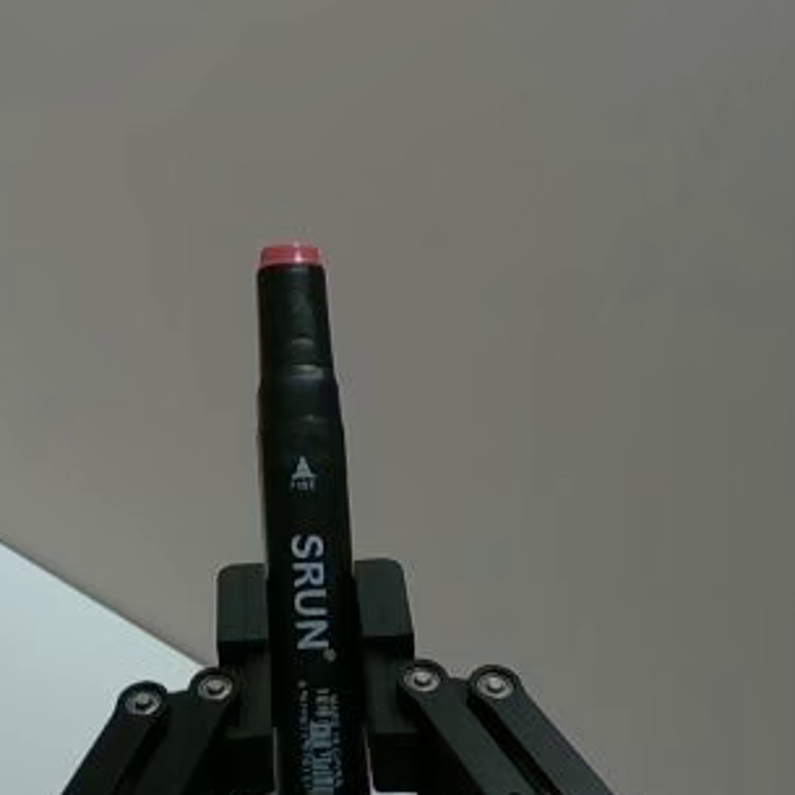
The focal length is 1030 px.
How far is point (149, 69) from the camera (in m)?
0.49
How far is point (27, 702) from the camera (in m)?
0.46
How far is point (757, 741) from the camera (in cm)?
41.6
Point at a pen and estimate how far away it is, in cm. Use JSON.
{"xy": [298, 410], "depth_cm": 16.7}
